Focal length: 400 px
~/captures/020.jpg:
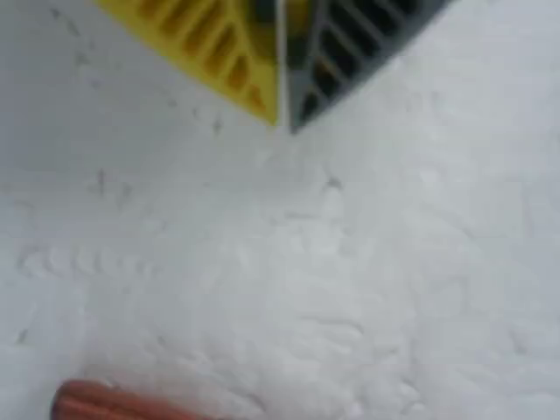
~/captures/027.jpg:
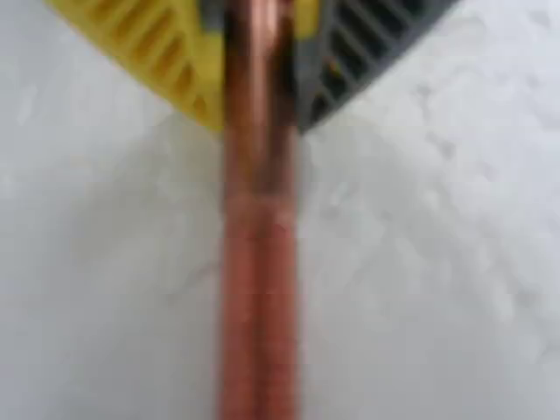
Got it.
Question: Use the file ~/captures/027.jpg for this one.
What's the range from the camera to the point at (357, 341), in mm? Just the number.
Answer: 129

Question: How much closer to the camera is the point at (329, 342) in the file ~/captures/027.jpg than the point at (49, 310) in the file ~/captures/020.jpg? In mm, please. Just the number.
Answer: 22

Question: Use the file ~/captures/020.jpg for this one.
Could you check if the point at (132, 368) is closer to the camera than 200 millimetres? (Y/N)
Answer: Y

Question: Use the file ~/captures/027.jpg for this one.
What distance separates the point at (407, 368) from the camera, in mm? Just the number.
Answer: 129

